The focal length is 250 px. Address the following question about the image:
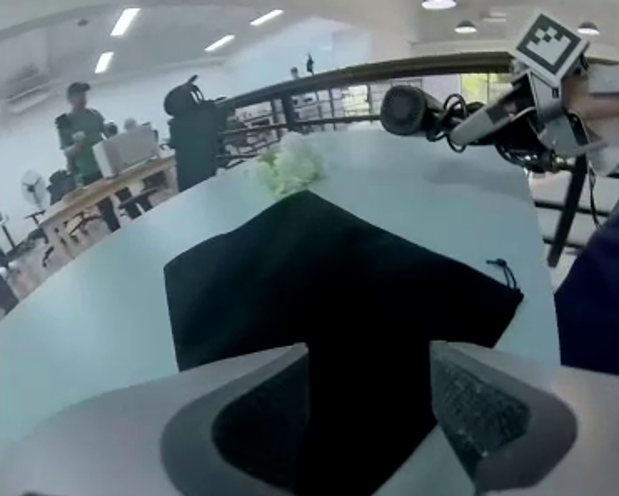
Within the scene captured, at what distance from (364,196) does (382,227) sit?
0.11m

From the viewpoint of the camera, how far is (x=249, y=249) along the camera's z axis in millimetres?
301

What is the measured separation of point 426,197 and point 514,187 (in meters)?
0.15

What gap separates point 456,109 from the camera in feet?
0.86

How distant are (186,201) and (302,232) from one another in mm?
432

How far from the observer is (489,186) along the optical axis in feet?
1.07

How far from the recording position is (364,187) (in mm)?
422

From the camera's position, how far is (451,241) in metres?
0.25

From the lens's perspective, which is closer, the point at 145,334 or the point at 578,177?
the point at 145,334

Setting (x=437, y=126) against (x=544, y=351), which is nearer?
(x=544, y=351)

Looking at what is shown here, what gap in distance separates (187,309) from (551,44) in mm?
448

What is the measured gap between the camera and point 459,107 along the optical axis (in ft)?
0.85

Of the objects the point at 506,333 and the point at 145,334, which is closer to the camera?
the point at 506,333

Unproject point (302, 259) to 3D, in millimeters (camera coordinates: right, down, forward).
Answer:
(-7, 12, 264)

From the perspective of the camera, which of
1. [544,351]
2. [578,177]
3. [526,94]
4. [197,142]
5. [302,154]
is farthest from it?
[197,142]

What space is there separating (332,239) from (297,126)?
1.24 m

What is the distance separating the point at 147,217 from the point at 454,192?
657 millimetres

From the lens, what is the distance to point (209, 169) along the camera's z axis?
121.1 centimetres

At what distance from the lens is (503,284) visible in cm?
17.0

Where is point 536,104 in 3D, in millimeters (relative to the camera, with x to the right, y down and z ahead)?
(223, -146, 163)

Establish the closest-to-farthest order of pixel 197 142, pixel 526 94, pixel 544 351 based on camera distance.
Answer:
pixel 544 351
pixel 526 94
pixel 197 142

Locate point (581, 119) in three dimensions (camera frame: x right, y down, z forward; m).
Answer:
(0.285, -0.137, 0.149)

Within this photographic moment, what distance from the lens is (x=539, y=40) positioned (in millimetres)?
131
